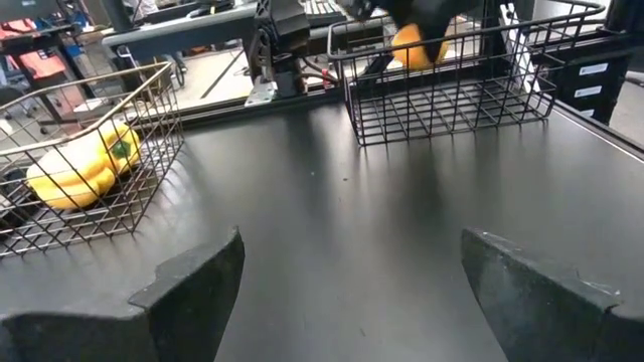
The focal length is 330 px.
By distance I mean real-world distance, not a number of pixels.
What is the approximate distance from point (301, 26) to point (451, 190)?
356 millimetres

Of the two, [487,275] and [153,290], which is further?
[487,275]

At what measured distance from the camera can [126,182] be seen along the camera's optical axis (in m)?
0.456

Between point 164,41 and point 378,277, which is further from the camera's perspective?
point 164,41

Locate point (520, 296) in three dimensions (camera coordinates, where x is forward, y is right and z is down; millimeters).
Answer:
(78, 48, 27)

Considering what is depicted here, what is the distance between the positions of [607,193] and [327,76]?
17.01 inches

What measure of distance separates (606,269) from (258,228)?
0.283 metres

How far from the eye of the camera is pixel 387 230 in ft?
0.969

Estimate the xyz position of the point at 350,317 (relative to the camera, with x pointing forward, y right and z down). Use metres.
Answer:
(0.231, 0.018, 0.094)

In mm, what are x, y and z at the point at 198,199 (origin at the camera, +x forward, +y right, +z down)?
(390, -151, 17)

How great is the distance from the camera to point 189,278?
0.072 metres

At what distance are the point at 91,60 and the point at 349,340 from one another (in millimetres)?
5112

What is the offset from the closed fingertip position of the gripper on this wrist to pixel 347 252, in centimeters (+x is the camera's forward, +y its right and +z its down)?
(17.2, 1.0, 3.9)

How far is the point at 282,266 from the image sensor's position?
28.1cm

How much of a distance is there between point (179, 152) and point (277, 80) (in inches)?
8.04

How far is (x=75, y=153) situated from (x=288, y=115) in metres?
0.303

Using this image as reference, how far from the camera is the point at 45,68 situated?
12.086 ft

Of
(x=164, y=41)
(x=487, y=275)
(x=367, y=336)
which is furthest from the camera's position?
(x=164, y=41)

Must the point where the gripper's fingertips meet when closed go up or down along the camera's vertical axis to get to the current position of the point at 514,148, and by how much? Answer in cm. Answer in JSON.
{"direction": "up", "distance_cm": 6.1}

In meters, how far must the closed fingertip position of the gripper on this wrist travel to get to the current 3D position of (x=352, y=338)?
0.137

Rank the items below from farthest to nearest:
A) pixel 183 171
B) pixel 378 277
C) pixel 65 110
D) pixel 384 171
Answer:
pixel 65 110, pixel 183 171, pixel 384 171, pixel 378 277

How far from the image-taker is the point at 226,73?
12.140 ft

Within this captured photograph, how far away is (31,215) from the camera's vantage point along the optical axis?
1.394ft

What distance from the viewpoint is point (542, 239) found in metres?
0.257

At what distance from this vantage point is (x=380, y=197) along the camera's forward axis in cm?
33.5

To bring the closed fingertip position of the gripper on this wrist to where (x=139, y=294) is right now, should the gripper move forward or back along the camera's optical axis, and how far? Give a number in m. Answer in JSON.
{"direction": "back", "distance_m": 0.046}
